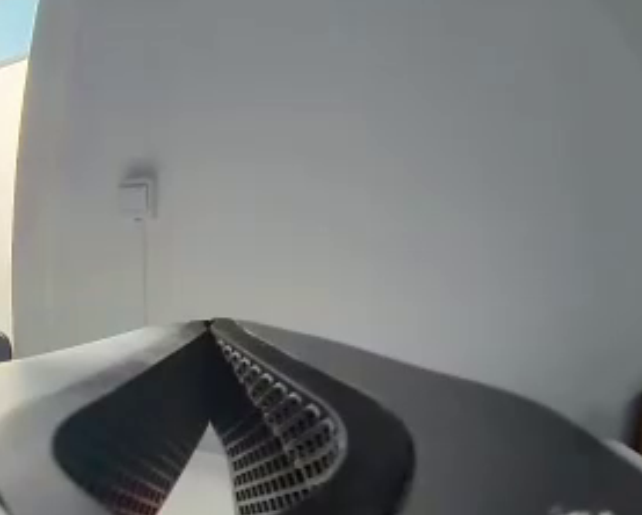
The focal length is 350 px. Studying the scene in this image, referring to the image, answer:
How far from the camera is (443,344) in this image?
0.71 m

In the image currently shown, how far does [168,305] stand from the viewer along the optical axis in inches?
27.80

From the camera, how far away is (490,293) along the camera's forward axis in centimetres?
70.4

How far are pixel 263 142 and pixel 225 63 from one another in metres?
0.21

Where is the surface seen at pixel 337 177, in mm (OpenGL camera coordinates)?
(35, 153, -687)

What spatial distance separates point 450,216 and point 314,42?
1.491ft

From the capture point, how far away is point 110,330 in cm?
70.9

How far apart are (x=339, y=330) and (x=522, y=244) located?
39.0 centimetres

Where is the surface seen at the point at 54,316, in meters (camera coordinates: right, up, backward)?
(-0.621, -0.184, -0.710)

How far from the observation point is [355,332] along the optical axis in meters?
0.70

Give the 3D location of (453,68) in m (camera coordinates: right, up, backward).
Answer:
(0.297, 0.371, -0.673)

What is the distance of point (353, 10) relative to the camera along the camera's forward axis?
2.159ft

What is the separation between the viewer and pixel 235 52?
2.175ft

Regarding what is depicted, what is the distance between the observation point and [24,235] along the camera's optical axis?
0.69 meters

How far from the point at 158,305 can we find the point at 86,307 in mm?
190

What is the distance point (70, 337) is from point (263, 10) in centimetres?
90.5

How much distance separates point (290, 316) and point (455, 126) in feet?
1.62

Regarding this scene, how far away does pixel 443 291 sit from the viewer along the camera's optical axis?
702 mm
